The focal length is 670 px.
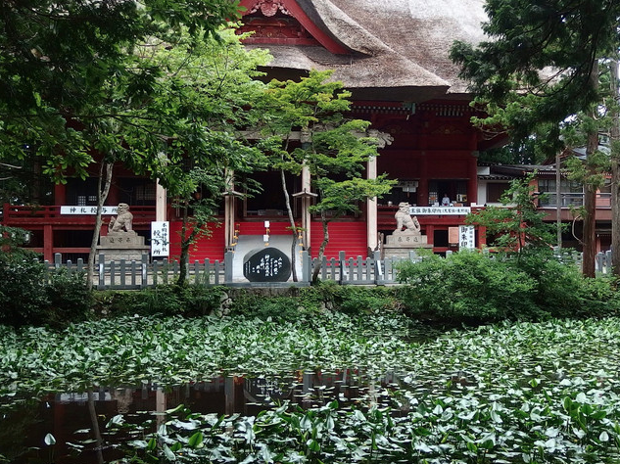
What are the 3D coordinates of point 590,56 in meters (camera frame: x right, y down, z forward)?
(2.82, -1.77, 6.53)

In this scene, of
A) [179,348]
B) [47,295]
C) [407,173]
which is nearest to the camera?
[179,348]

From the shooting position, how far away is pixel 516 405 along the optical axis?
220 inches

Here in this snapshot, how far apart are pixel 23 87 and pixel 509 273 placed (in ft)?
29.9

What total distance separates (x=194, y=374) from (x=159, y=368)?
597 mm

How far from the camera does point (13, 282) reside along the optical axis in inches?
445

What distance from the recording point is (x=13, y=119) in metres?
7.77

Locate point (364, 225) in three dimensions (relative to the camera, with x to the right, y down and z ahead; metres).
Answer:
(1.59, -0.19, 19.23)

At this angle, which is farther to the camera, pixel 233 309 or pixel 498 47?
pixel 233 309

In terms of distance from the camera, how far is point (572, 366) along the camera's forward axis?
7.66 m

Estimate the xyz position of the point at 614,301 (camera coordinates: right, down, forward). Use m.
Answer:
(6.11, 1.41, 13.05)

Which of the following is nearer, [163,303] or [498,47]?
[498,47]

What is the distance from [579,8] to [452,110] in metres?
12.7

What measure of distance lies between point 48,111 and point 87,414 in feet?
10.6

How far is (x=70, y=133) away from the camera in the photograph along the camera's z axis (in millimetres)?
8212

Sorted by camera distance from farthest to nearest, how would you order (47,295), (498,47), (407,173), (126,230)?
(407,173), (126,230), (47,295), (498,47)

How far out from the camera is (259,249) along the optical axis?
16209 mm

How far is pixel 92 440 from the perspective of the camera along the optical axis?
5.38m

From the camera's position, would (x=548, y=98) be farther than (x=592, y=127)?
No

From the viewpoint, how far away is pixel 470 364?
812 cm

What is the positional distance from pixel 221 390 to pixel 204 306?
5.97 meters

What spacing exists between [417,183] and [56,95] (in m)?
15.6

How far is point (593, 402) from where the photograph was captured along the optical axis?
5.07 m
